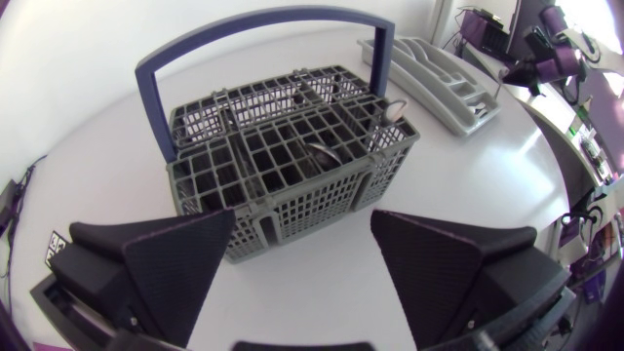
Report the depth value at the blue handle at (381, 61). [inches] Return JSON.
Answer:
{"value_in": 7.5}
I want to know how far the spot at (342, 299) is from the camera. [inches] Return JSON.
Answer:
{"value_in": 7.9}
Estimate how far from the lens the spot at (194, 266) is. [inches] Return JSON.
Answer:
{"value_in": 2.5}
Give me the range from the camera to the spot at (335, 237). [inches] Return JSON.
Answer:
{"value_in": 9.7}
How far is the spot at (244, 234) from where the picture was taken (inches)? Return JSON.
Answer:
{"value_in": 6.7}
